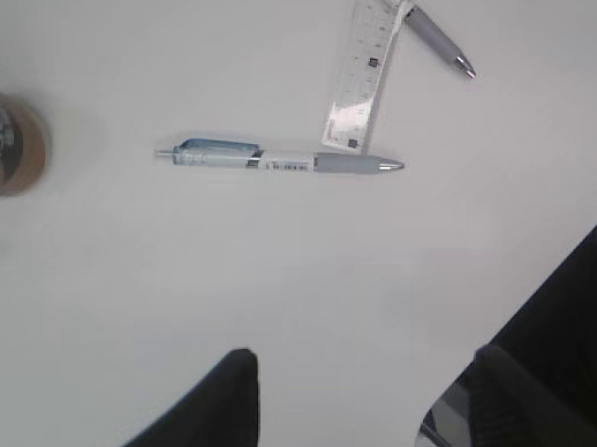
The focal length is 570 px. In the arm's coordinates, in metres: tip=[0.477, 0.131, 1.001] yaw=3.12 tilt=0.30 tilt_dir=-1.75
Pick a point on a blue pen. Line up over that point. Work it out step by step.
Blue pen: at (276, 159)
Spot straight below the gripper: (343, 264)
Error right in the picture ≈ -0.041 m
Error up in the picture ≈ 0.063 m
Picture right, in the arm's axes = (cos(yaw), sin(yaw)) = (cos(3.12), sin(3.12)) = (-1.000, 0.022)
Picture up, in the arm's axes = (-sin(yaw), cos(yaw)) = (-0.022, -1.000)
Move = error right × picture right + error up × picture up = -0.041 × (-1.000, 0.022) + 0.063 × (-0.022, -1.000) = (0.040, -0.064) m
Goal = tip + move = (0.477, 0.131) + (0.040, -0.064) = (0.517, 0.067) m
Length of the move = √(0.040² + (-0.064)²) = 0.075 m
Lined up before the move (within 0.02 m)? 0.075 ≥ 0.02, so no
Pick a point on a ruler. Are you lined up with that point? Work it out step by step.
Ruler: at (363, 78)
Spot straight below the gripper: (343, 264)
Error right in the picture ≈ 0.012 m
Error up in the picture ≈ 0.113 m
Picture right, in the arm's axes = (cos(yaw), sin(yaw)) = (cos(3.12), sin(3.12)) = (-1.000, 0.022)
Picture up, in the arm's axes = (-sin(yaw), cos(yaw)) = (-0.022, -1.000)
Move = error right × picture right + error up × picture up = 0.012 × (-1.000, 0.022) + 0.113 × (-0.022, -1.000) = (-0.014, -0.113) m
Goal = tip + move = (0.477, 0.131) + (-0.014, -0.113) = (0.463, 0.018) m
Length of the move = √((-0.014)² + (-0.113)²) = 0.114 m
Lined up (within 0.02 m)? 0.114 ≥ 0.02, so no
